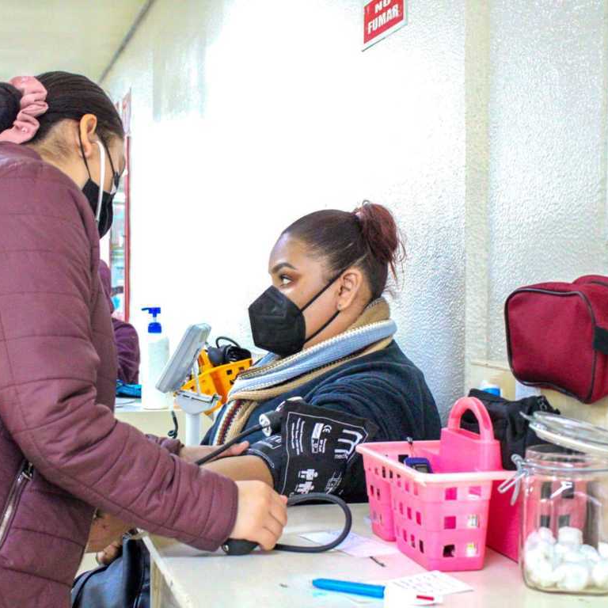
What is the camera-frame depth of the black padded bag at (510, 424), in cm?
124.3
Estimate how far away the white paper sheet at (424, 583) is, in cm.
111.4
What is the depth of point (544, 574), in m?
1.083
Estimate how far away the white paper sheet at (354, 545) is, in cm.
130.4
